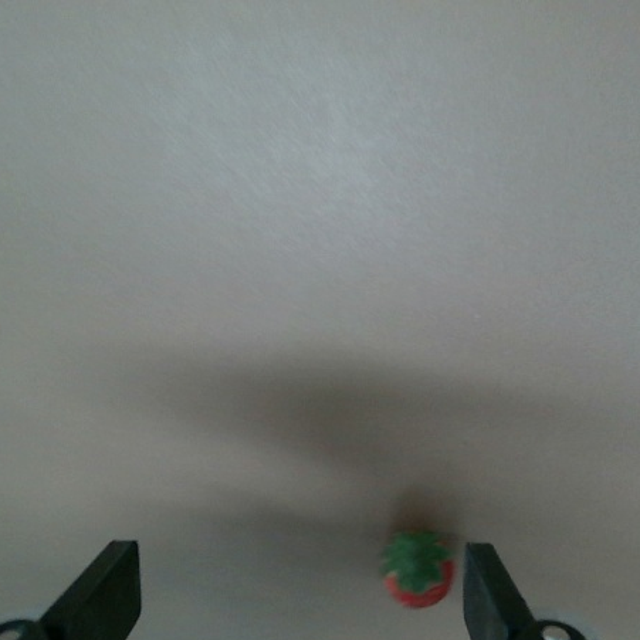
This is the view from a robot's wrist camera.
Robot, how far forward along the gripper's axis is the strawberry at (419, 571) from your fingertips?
About 0.073 metres.
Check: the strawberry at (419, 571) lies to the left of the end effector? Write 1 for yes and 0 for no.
0
